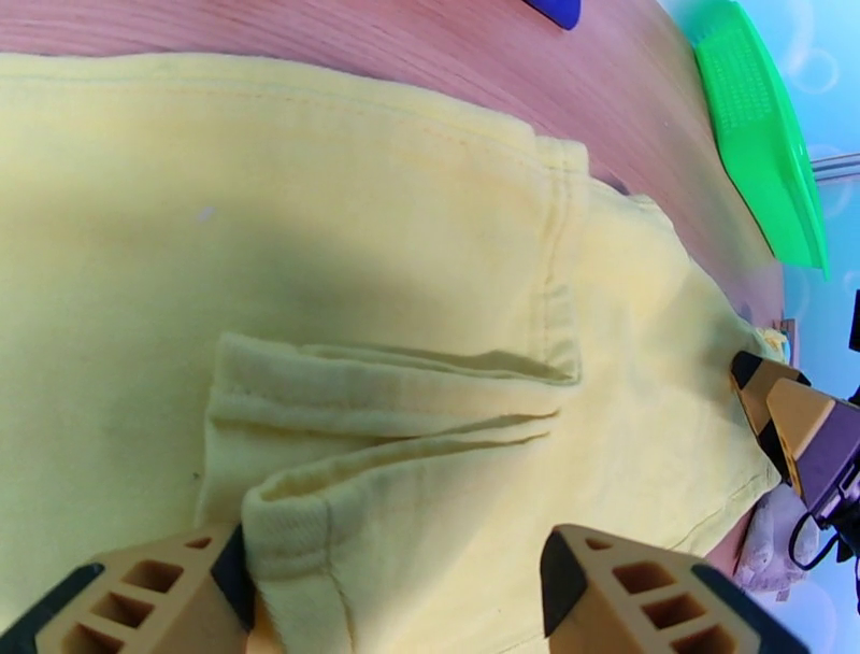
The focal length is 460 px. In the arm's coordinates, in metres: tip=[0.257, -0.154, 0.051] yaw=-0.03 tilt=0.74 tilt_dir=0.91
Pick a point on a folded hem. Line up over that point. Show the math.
Folded hem: at (290, 515)
Spot straight below the gripper: (380, 531)
Offset right in the picture ≈ -0.024 m
Offset up in the picture ≈ 0.008 m
Picture right, in the arm's axes = (cos(yaw), sin(yaw)) = (cos(-0.03), sin(-0.03)) = (1.000, -0.030)
Picture up, in the arm's axes = (-sin(yaw), cos(yaw)) = (0.030, 1.000)
Move = offset right · picture right + offset up · picture up = -0.024 · (1.000, -0.030) + 0.008 · (0.030, 1.000) = (-0.024, 0.009) m
Goal = tip + move = (0.257, -0.154) + (-0.024, 0.009) = (0.233, -0.145) m
Length of the move = √((-0.024)² + 0.009²) = 0.026 m
Lined up before moving (within 0.02 m)? 0.026 ≥ 0.02, so no
